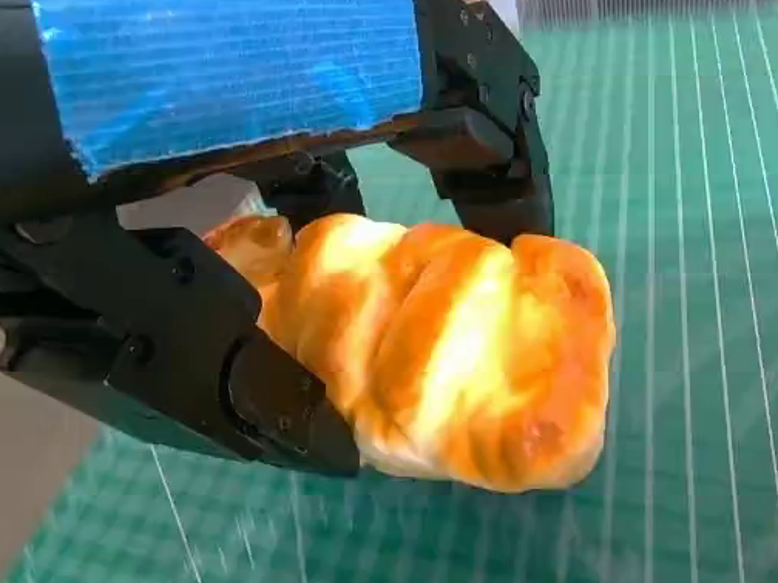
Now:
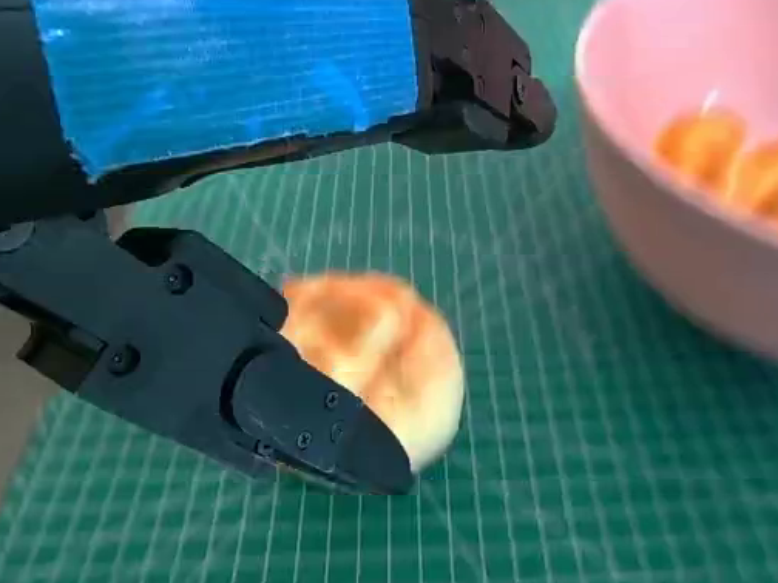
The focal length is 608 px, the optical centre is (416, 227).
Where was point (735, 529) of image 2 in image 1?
out of view
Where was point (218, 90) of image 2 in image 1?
on the gripper
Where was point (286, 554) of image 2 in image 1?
out of view
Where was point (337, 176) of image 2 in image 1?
hidden
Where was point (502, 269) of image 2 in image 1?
out of view
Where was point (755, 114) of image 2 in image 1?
out of view
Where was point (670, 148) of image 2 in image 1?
out of view
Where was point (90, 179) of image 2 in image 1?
on the gripper
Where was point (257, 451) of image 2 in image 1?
on the gripper
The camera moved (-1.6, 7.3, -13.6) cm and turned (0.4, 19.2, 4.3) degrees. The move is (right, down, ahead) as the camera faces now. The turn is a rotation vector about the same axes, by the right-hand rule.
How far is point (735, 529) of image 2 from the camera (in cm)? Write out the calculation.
Match in image 1: out of view, so can't triangulate
Estimated depth ~ 18.6 cm
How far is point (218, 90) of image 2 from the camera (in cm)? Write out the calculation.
Match in image 1: it moves with the camera, so can't triangulate
Estimated depth ~ 6.4 cm
